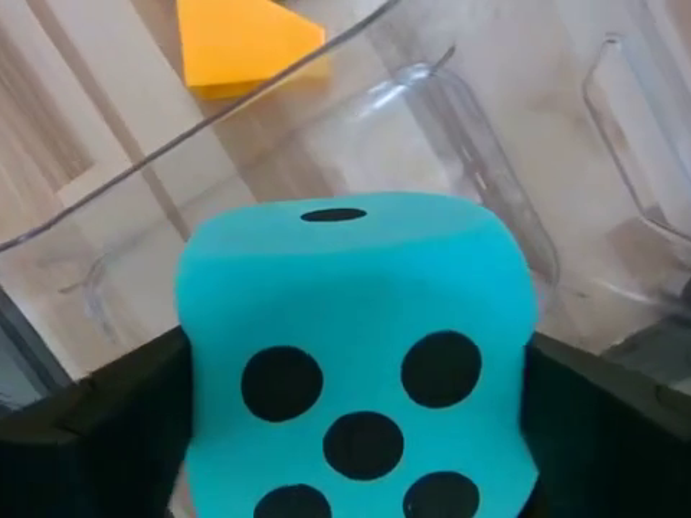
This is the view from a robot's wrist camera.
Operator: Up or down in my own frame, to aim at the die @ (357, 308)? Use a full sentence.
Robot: Going by the hand-eye camera, the hand must shift toward the die @ (357, 308) up.
